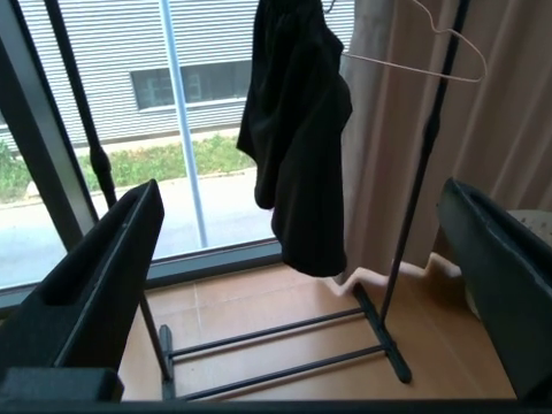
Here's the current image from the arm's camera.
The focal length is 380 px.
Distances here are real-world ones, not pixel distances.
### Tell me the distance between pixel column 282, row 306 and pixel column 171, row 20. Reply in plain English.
The distance separating pixel column 282, row 306 and pixel column 171, row 20 is roughly 99 cm.

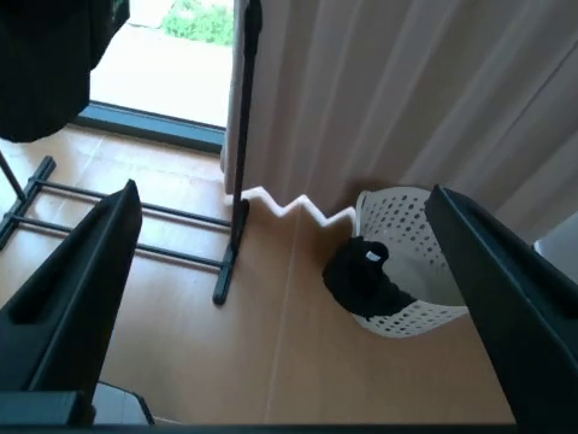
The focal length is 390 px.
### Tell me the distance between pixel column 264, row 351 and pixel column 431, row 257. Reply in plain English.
The distance separating pixel column 264, row 351 and pixel column 431, row 257 is roughly 62 cm.

